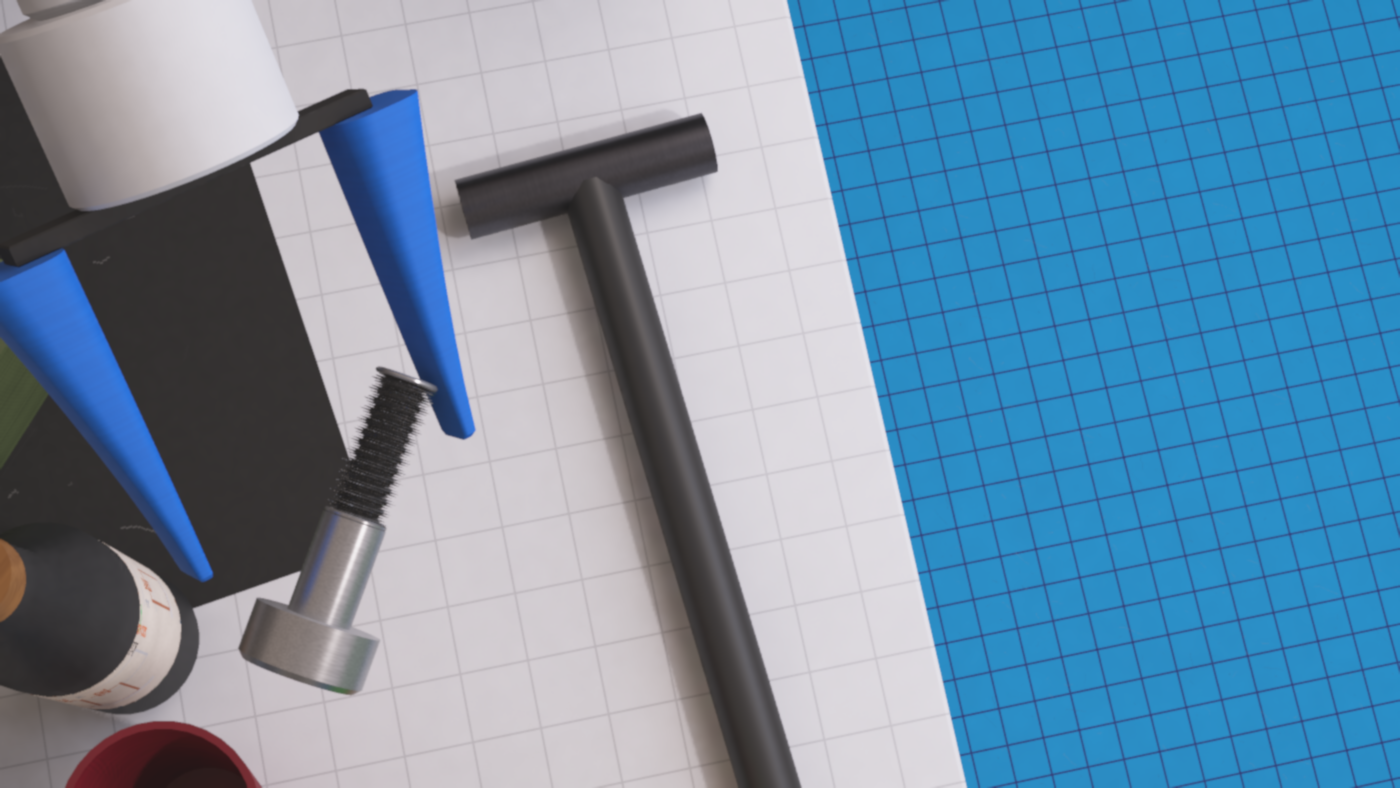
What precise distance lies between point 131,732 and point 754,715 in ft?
0.80

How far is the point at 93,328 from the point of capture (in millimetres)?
572

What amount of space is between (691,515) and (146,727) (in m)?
0.23

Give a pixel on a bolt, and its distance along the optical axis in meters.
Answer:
[341, 555], 0.622 meters

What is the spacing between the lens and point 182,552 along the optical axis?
59.6 centimetres

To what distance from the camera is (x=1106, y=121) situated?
1863 millimetres

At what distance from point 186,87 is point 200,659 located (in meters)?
0.39

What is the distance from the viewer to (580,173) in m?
0.91

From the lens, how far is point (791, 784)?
2.852ft

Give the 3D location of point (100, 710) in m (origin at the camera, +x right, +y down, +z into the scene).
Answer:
(-0.239, 0.126, 0.859)

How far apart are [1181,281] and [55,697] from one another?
125.7 cm

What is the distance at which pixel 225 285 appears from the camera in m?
0.92

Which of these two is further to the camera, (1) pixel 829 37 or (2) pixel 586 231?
(1) pixel 829 37

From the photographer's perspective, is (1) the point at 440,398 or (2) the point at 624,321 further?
(2) the point at 624,321

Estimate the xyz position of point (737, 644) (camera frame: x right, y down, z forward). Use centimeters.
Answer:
(1.5, 10.2, 87.7)

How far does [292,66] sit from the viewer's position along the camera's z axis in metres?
0.95

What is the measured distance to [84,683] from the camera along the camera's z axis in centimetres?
76.2

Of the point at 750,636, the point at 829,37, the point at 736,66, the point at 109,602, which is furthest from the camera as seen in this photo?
the point at 829,37
